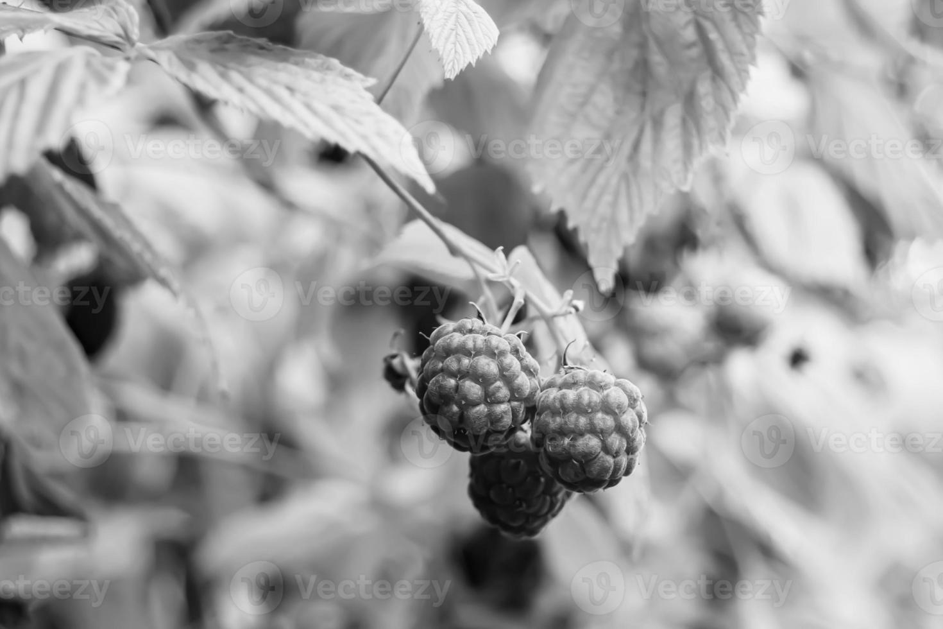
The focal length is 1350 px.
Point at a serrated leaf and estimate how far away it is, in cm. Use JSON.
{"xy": [290, 92], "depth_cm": 19.7}
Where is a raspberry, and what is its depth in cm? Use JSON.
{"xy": [476, 385], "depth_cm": 19.8}
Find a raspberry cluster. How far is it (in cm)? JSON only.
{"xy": [527, 424], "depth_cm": 22.0}
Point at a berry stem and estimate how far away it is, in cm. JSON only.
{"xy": [457, 247], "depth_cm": 21.7}
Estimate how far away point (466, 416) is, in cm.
20.0
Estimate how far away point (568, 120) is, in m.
0.237
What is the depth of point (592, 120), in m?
0.236
